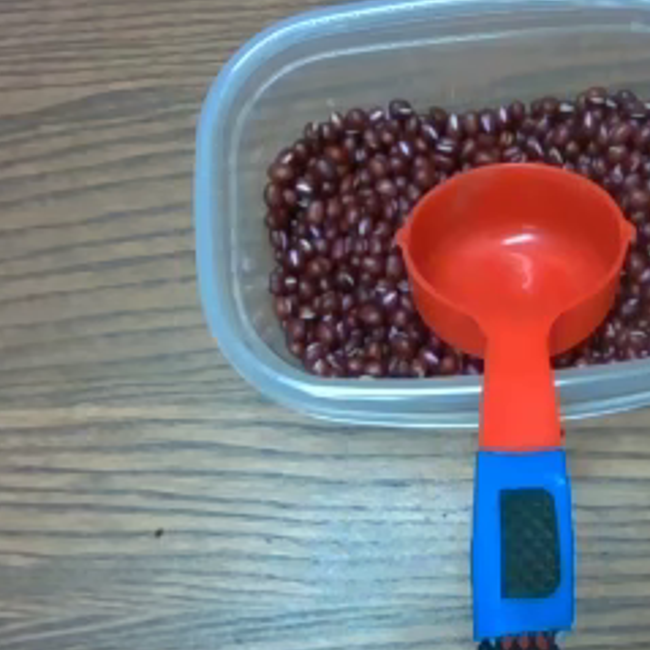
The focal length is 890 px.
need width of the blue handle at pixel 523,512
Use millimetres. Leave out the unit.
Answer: 22
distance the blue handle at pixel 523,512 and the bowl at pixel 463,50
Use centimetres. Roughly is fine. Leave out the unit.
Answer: 14
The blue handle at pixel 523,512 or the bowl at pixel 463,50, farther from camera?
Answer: bowl
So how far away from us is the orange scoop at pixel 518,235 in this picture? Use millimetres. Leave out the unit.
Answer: 283
